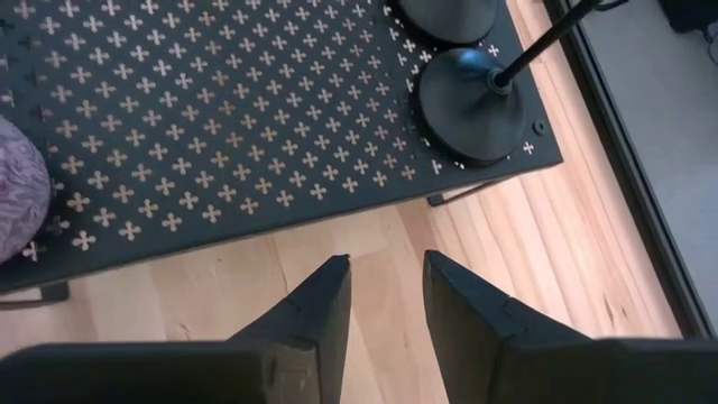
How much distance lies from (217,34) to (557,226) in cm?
36.0

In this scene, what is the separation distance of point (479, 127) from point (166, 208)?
0.15m

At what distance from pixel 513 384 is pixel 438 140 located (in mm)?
146

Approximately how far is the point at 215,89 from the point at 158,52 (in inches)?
1.18

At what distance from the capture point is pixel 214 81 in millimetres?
170

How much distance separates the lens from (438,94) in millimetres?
189

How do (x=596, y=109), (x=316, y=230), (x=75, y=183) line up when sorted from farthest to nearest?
(x=596, y=109) → (x=316, y=230) → (x=75, y=183)

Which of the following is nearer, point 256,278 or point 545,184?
point 256,278

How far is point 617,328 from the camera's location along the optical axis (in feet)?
1.23

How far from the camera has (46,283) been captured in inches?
5.37

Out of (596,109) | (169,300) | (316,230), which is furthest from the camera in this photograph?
(596,109)

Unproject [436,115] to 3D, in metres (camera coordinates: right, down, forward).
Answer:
(0.042, -0.046, 0.188)

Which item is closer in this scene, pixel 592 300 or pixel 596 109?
pixel 592 300

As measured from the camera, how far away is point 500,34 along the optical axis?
225 millimetres

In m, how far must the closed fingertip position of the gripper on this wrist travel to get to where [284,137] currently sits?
0.09

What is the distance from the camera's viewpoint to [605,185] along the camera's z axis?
411 mm

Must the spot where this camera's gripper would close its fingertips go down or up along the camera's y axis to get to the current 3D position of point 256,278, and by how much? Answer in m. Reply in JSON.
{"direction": "down", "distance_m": 0.040}

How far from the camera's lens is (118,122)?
0.15 metres

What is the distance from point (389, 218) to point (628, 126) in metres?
2.00

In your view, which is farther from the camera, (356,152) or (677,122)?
(677,122)

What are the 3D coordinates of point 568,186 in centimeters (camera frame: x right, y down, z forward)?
(23.1, -1.9, 39.5)

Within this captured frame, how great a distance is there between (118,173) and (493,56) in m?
0.21

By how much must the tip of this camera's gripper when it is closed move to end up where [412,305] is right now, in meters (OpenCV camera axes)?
(0.038, 0.069, 0.207)

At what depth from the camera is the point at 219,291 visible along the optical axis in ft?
0.91

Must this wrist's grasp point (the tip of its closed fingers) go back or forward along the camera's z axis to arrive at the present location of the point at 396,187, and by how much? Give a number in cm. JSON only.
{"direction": "forward", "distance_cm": 7.4}

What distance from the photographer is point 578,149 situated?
1.350 feet

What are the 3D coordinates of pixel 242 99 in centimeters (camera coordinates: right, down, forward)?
(-5.3, -5.0, 17.2)
